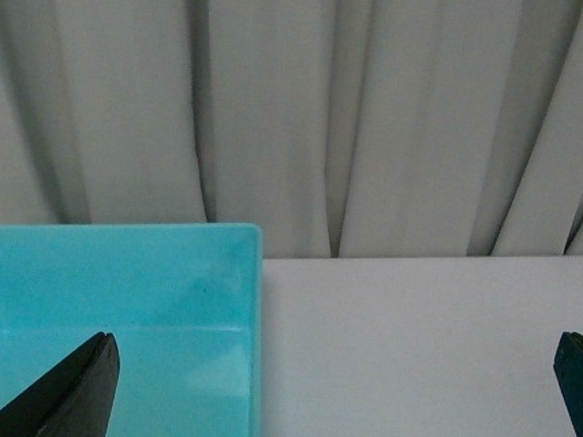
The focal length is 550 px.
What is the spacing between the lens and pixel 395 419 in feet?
1.310

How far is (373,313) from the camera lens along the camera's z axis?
497 millimetres

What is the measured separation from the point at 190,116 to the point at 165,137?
2.8 centimetres

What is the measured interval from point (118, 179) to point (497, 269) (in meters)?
0.385

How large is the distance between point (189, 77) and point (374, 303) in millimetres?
262

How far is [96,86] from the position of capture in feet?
1.476

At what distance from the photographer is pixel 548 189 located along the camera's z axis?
53.1cm

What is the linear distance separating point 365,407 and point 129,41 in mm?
337

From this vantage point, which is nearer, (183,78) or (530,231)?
(183,78)

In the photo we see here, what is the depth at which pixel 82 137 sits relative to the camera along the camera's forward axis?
0.475 m

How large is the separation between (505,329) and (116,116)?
15.23 inches

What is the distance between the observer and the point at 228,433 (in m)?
0.379

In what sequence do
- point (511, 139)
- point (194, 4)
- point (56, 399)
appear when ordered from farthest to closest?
point (511, 139)
point (194, 4)
point (56, 399)

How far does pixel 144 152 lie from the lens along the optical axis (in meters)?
0.483

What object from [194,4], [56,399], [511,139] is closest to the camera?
[56,399]

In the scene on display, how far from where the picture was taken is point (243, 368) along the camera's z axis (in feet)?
1.416

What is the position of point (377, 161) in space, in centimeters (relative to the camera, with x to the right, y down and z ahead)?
(7.9, -5.2, 50.4)

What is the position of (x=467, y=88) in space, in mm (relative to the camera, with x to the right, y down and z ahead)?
(150, -111, 467)

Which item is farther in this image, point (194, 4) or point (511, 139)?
point (511, 139)

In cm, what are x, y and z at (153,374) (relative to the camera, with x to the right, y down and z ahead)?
(-10.8, 12.3, 42.4)

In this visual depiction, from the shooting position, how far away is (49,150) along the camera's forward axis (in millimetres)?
507

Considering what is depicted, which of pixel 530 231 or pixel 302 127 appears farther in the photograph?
pixel 530 231

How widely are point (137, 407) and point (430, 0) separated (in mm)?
380
